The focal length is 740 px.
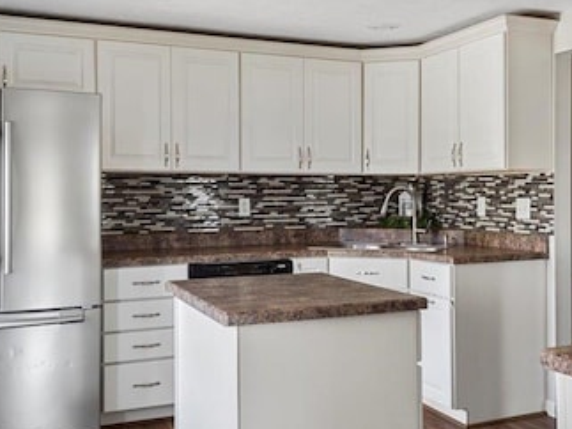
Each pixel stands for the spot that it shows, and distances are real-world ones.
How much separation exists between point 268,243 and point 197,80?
1165 mm

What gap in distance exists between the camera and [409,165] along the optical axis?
469cm

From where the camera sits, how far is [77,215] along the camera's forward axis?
147 inches

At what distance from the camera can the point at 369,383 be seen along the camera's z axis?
2332 millimetres

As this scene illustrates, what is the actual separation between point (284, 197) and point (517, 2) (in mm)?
2058

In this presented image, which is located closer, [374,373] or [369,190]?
[374,373]

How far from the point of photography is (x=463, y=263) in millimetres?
3809

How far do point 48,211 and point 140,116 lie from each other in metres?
0.93

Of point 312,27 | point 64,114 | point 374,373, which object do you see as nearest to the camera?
point 374,373

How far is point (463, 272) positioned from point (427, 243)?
1.00 m

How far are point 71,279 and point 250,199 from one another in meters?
1.51

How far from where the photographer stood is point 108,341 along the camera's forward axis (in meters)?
4.03

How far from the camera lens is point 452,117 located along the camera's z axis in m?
4.34

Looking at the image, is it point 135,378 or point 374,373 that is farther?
point 135,378

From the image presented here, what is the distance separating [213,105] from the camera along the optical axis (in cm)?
453

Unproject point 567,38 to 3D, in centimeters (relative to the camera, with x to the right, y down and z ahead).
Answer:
(153, -96, 387)

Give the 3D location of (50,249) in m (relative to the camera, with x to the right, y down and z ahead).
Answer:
(-1.11, 0.16, 3.69)

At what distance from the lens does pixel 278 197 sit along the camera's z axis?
16.5 feet

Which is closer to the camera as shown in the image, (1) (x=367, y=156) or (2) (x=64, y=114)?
(2) (x=64, y=114)

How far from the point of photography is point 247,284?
2726 millimetres

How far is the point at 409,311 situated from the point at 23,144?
2154 mm

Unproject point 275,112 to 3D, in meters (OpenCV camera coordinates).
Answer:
(-0.06, -0.64, 4.68)

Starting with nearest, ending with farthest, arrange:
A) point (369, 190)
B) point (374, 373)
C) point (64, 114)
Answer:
point (374, 373) → point (64, 114) → point (369, 190)
